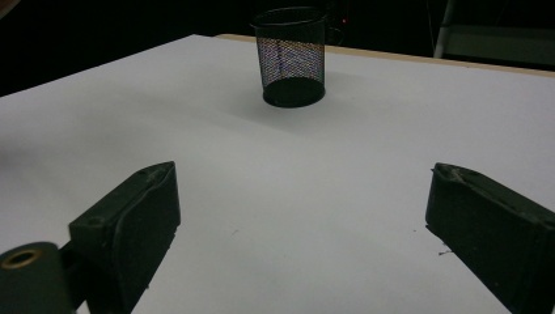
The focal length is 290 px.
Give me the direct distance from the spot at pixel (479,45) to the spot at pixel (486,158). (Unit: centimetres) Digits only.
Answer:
148.3
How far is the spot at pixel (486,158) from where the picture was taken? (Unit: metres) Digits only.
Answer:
0.243
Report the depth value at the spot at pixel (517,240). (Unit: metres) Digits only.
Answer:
0.061
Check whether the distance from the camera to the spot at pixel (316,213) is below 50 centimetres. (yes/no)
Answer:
Yes.
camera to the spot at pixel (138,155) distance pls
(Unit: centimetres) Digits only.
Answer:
30.1
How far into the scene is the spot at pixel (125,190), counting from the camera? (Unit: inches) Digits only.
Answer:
2.8
